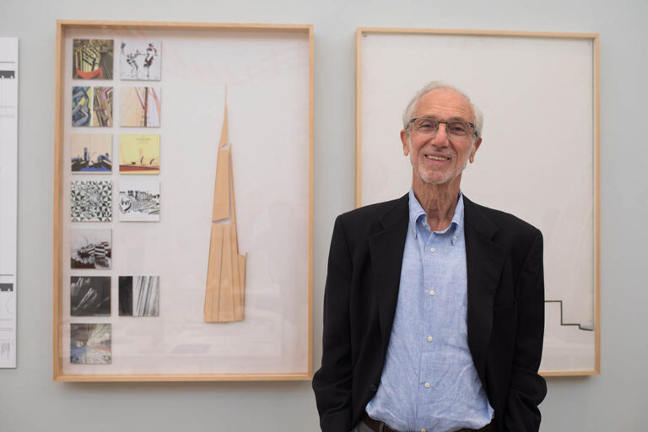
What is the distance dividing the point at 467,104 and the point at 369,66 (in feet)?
1.81

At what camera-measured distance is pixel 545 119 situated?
1629mm

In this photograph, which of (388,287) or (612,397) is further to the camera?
(612,397)

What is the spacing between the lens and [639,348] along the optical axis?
169 cm

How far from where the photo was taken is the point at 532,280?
3.75 feet

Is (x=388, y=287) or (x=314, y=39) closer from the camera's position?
(x=388, y=287)

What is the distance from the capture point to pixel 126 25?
5.16ft

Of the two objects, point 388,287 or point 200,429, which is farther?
point 200,429

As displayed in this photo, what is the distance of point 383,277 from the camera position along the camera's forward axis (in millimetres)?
1115

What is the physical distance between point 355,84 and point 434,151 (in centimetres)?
59

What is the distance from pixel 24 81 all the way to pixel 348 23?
1078 mm

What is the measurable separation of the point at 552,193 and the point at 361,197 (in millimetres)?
633

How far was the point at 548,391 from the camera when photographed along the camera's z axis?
65.7 inches

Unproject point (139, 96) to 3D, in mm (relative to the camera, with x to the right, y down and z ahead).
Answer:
(-593, -384, 1592)

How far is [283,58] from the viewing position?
1.60 m

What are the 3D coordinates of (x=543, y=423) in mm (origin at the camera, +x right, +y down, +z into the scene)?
(741, 699, 1670)

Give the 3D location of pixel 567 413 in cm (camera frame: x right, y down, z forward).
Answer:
(82, 67, 167)

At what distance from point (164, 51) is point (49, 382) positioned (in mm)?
1143

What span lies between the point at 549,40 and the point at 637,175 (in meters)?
0.55

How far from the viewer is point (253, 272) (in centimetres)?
161

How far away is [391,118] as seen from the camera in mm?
1599
